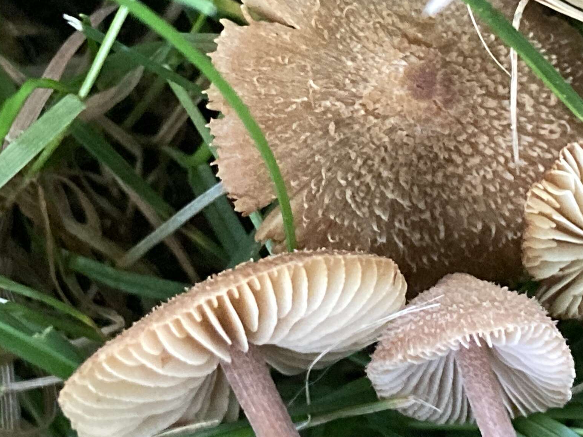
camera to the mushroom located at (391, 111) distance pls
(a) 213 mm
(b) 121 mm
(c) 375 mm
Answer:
(b) 121 mm
